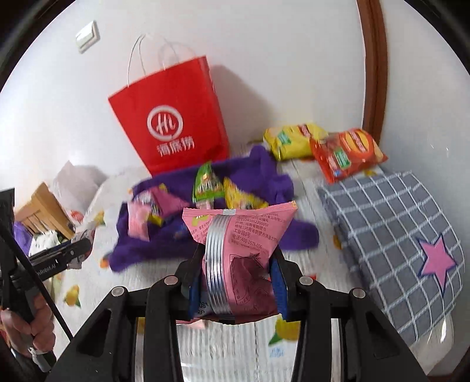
Input: Suppose the lens is sharp at the distance of the green snack packet at column 208, row 186. Is the pink-and-white wrapper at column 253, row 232 blurry from being in front of the focus or behind the focus?
Output: In front of the focus
Input: If the pink-and-white wrapper were perfectly sharp in this shot, would any blur on the green snack packet at column 208, row 186 come from it being behind the focus or in front of the focus?
Output: Behind the focus
